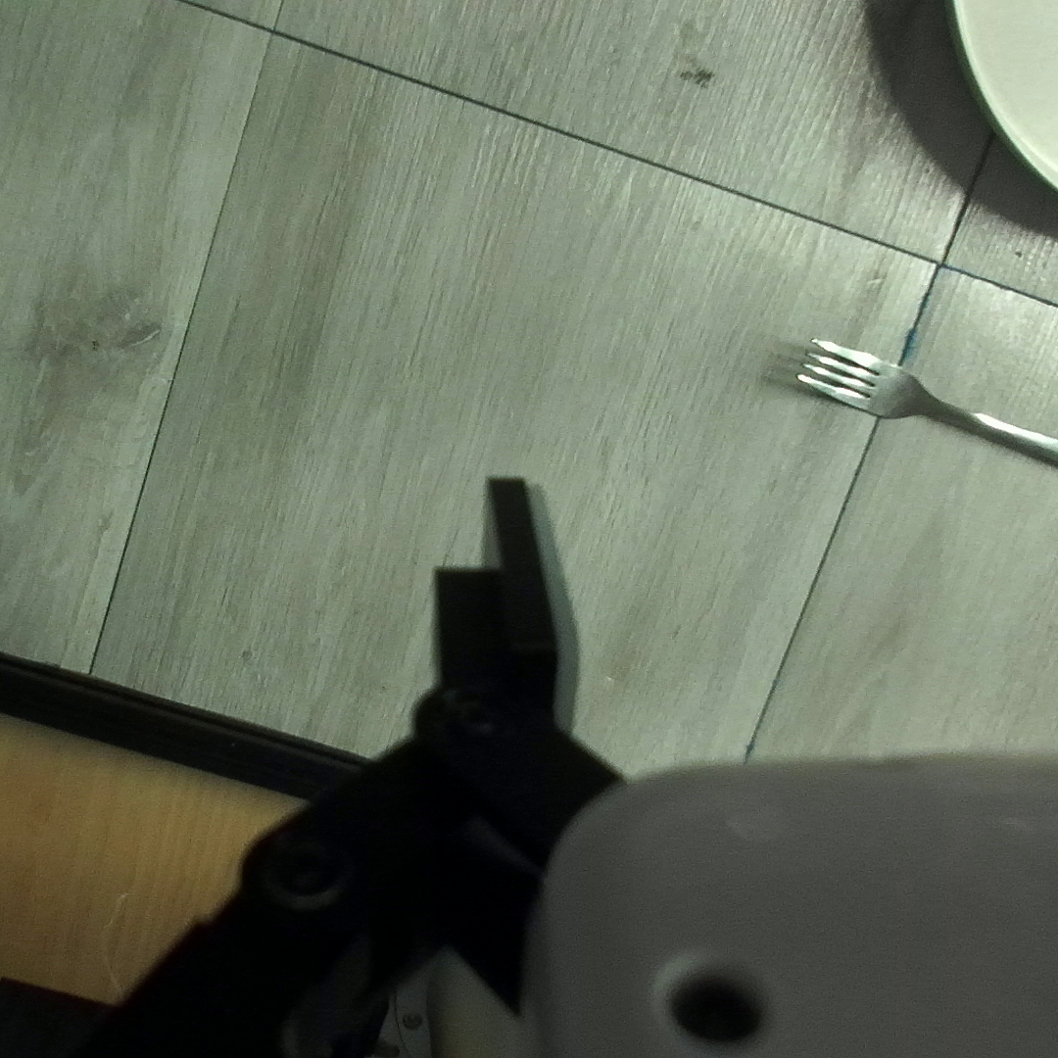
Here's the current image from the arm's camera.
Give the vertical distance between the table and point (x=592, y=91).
0.000 metres

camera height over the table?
0.470 metres

